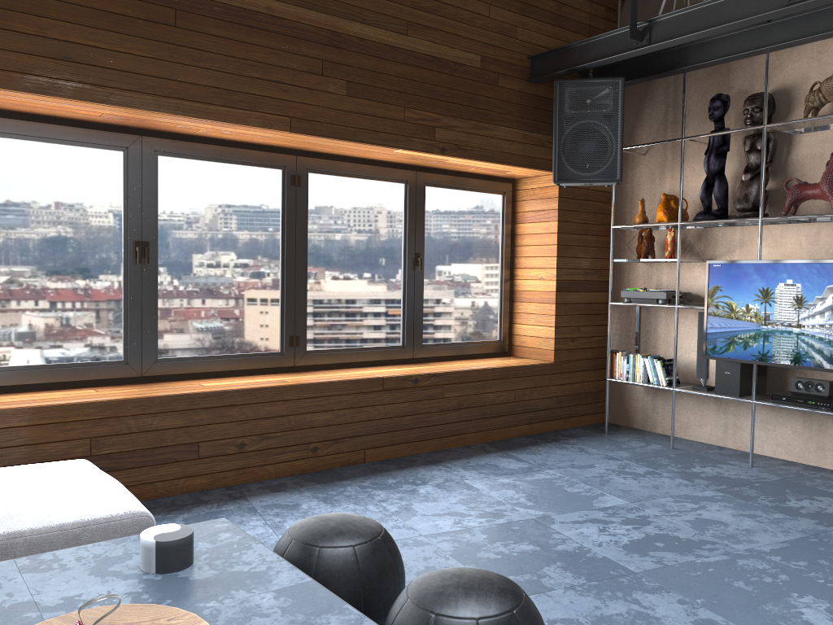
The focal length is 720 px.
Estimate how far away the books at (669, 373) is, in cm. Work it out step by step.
Opposite edges: (662, 357), (669, 386)
Real size ≈ 21.3 cm
Apparent size = √((669 − 662)² + (386 − 357)²) = 30 px
Distance = focal length × real size ÷ apparent size = 720 × 21.3 ÷ 30 = 511.2 cm
